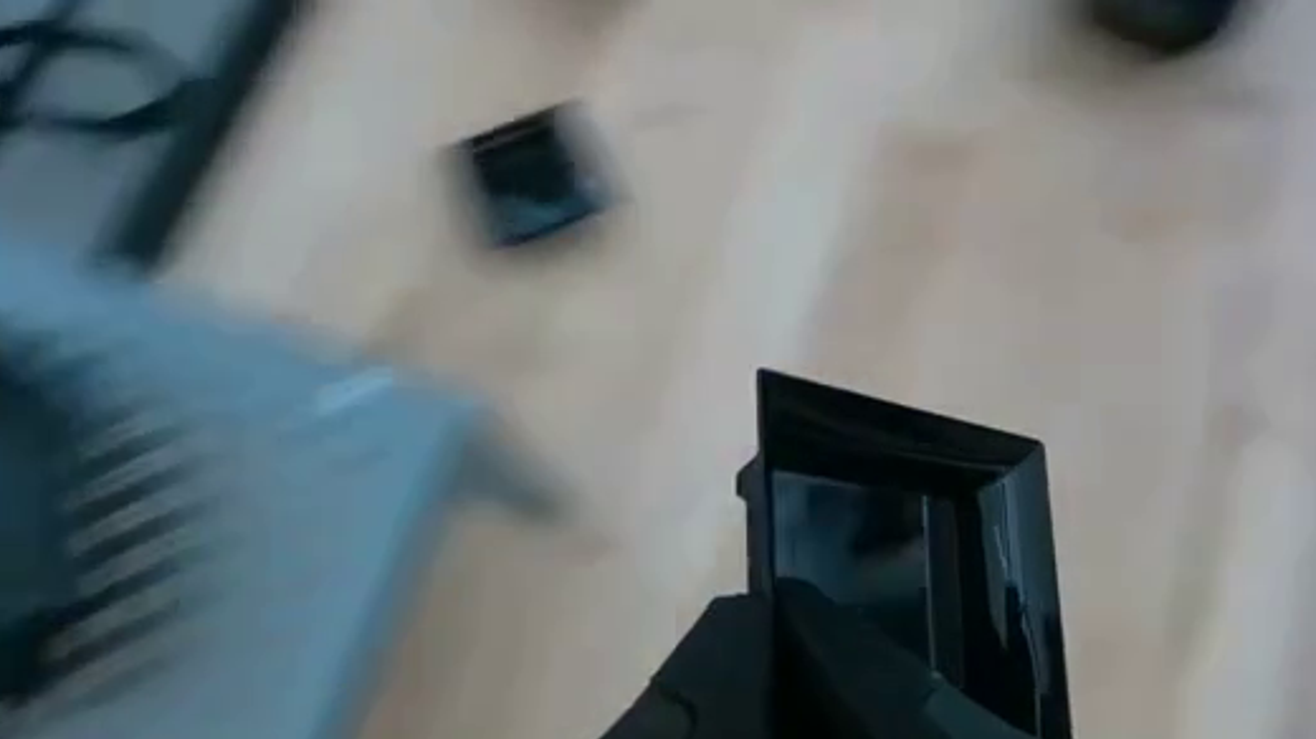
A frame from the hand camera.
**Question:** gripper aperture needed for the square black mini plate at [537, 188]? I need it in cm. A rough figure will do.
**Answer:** Approximately 6 cm.

